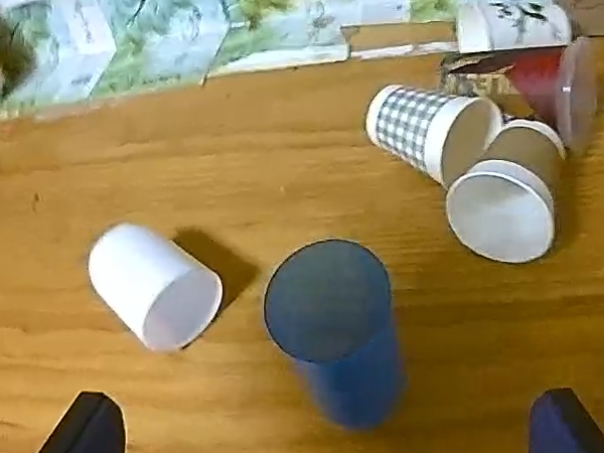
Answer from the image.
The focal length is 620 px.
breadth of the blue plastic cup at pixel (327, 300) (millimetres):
55
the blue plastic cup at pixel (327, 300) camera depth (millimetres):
296
